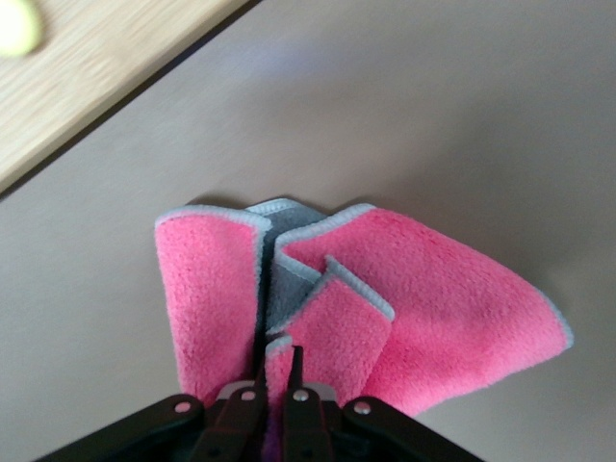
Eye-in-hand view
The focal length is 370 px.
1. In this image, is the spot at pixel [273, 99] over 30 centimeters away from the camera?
no
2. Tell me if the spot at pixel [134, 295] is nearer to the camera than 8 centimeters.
no
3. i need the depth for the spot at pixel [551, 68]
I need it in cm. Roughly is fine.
It's 16 centimeters away.
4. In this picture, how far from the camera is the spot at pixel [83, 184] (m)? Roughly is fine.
Around 0.17 meters.
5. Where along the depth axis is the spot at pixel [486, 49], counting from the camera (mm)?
Close to 157 millimeters.
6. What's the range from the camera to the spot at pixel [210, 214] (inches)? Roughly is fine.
I'd say 7 inches.
